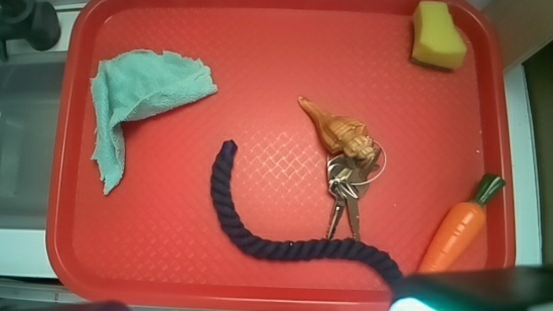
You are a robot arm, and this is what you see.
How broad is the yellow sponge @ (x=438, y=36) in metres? 0.042
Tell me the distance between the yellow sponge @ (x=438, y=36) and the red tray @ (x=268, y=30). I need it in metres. 0.157
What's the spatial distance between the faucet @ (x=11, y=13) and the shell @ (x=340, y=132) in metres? 0.309
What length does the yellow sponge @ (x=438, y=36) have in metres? 0.062
